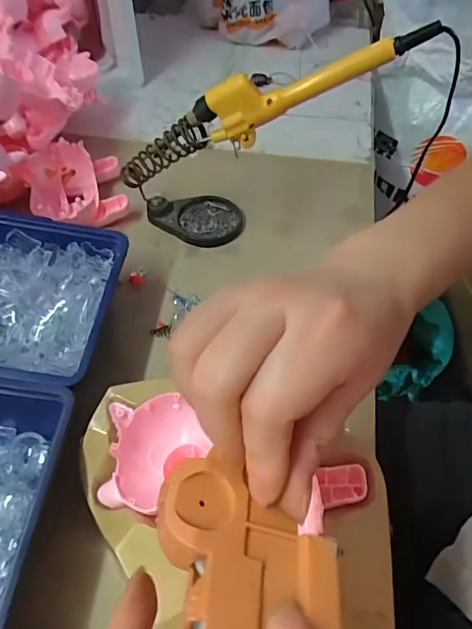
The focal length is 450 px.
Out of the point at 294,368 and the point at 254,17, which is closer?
the point at 294,368

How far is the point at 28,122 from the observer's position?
1.558 feet

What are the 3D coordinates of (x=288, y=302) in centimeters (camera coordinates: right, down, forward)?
(1.8, -0.4, 15.2)

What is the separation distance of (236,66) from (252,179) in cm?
43.9

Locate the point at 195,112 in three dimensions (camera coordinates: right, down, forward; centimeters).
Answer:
(-3.4, -17.0, 37.8)

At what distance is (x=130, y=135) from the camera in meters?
0.59

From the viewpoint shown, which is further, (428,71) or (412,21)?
(412,21)

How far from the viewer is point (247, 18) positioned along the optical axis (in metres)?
0.71

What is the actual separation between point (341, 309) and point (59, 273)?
0.29 metres

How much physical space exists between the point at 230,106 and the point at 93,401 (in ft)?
0.84

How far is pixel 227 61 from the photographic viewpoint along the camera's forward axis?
0.80m

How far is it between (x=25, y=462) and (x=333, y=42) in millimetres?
776

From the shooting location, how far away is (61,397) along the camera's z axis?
28.3 cm

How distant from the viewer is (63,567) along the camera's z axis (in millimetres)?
270

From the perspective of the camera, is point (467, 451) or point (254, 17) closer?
point (467, 451)

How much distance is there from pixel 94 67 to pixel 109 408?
45.4 centimetres

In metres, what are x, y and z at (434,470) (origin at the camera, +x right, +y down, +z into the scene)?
(0.191, 0.150, 0.433)

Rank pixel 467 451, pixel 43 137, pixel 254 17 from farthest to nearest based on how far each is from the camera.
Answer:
pixel 254 17 → pixel 43 137 → pixel 467 451

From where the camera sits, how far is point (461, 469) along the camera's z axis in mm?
429

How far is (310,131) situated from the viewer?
1.803 feet

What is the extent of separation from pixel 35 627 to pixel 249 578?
0.18 meters

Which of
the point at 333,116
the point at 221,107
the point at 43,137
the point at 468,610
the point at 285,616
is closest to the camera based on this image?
the point at 285,616

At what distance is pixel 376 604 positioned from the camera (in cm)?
23.1
